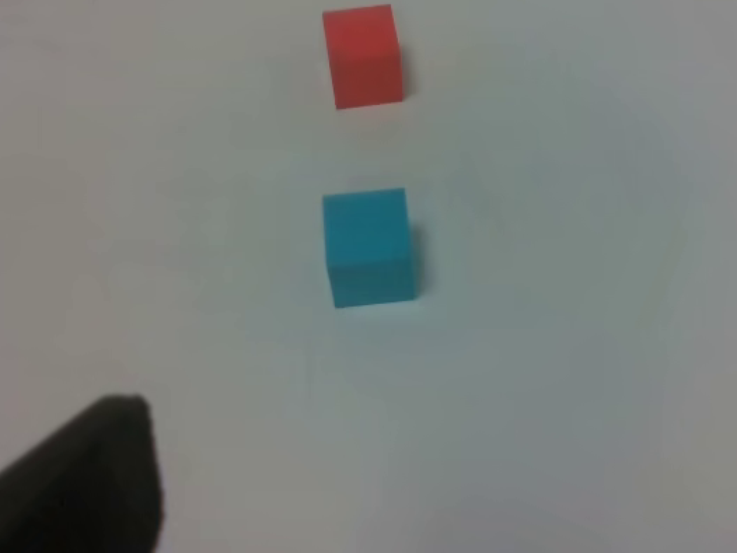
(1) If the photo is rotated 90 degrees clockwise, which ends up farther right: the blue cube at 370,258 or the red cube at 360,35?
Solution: The red cube
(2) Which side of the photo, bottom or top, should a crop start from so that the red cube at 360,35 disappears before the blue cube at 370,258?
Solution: Top
